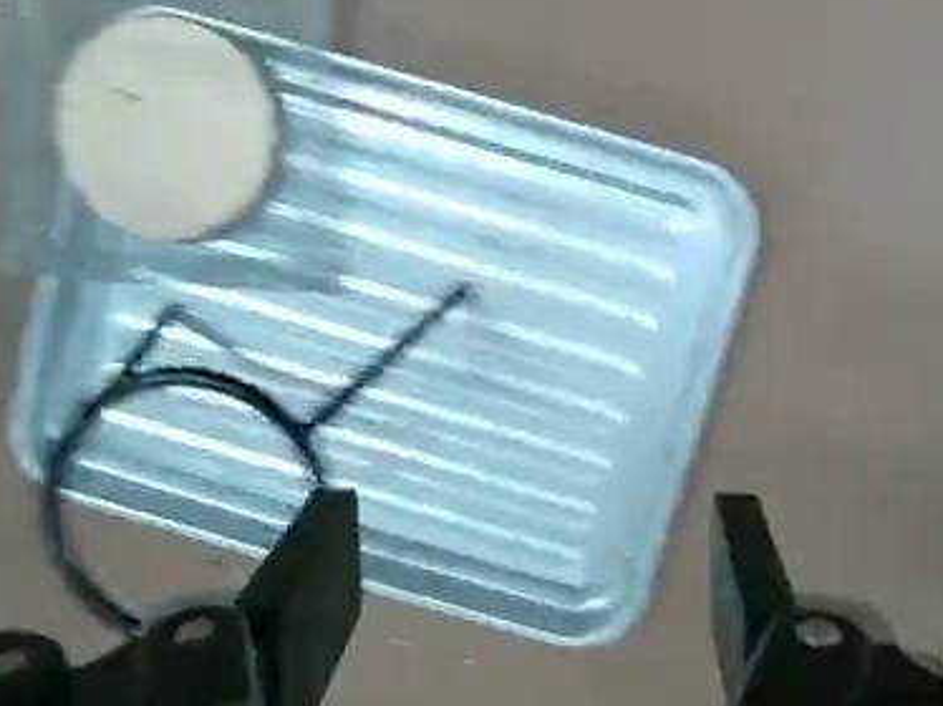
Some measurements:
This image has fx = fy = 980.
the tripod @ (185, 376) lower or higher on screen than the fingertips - Higher.
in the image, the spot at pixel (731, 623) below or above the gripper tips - Below.
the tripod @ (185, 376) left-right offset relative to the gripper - Left 6 inches.
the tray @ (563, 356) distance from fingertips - 9 inches.
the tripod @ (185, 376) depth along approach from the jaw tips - 9 inches.
